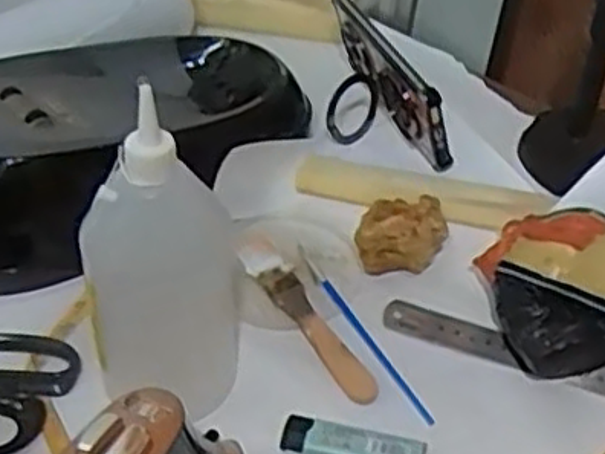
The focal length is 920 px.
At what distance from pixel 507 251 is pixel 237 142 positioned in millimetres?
190

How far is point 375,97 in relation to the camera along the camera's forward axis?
0.71 meters

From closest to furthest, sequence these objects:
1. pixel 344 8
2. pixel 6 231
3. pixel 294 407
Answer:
pixel 294 407 → pixel 6 231 → pixel 344 8

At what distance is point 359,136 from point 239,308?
211 mm

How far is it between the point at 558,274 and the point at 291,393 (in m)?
0.17

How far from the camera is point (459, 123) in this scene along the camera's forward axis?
741 mm

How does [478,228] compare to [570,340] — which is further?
[478,228]

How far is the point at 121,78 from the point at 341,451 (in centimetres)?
31.1

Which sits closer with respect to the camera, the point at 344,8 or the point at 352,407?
the point at 352,407

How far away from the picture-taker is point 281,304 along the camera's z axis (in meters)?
0.57

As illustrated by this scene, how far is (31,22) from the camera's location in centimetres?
65.1

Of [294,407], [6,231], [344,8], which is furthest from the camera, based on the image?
[344,8]

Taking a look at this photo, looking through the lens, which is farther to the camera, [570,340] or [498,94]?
[498,94]

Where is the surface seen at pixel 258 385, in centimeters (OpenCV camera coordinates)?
(-2.5, 9.2, 52.9)

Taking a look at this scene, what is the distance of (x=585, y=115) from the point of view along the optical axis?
702 millimetres

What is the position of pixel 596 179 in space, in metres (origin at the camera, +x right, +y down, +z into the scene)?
(0.195, -0.031, 0.607)

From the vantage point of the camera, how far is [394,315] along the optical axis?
0.58 meters

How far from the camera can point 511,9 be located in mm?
776

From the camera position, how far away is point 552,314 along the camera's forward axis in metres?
0.54

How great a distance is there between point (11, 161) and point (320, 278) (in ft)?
0.67

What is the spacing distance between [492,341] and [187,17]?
0.36 metres

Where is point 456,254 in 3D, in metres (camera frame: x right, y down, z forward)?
(0.105, 0.019, 0.628)

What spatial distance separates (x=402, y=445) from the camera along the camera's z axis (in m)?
0.50
